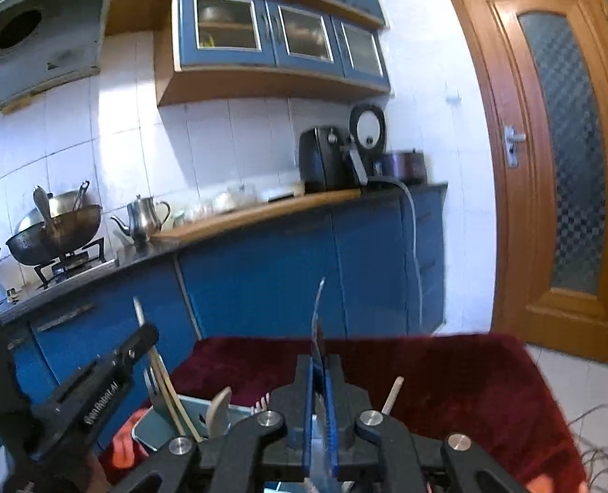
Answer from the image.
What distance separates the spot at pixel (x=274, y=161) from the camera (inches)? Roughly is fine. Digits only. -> 51
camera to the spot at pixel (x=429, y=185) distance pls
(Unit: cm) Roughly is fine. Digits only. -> 119
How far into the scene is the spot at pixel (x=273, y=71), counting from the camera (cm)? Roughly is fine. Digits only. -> 93
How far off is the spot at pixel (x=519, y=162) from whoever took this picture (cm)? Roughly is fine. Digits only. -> 94
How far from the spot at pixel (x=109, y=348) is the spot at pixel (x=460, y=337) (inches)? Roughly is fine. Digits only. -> 27
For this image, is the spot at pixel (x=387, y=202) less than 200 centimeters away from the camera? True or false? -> true
